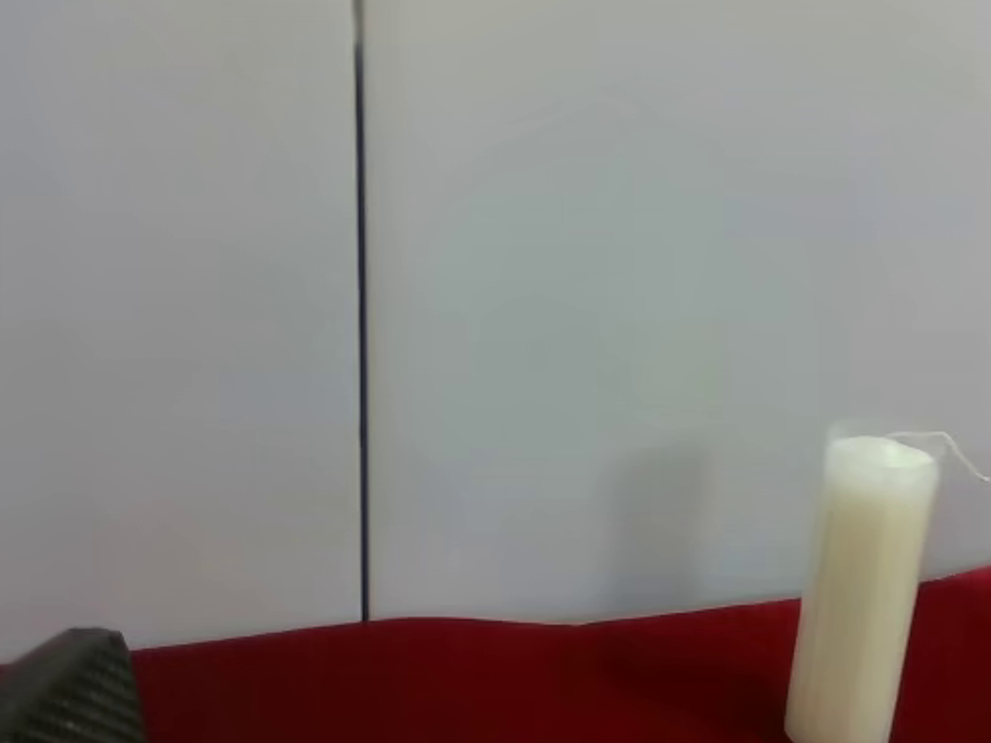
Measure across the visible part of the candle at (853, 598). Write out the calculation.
Real size ≈ 4.6 cm
Edge pixels: (806, 591), (913, 608)
Size in the image = √((913 − 806)² + (608 − 591)²) = 108 px
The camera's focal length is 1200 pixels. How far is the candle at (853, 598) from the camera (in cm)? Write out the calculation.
Depth = focal length × real size / size in the image = 1200 × 4.6 / 108 = 51.1 cm
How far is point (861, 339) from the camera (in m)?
0.628
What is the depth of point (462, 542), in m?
0.611
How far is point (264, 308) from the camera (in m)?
0.524
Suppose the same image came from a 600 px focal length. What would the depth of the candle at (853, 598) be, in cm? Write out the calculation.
Depth = focal length × real size / size in the image = 600 × 4.6 / 108 = 25.6 cm
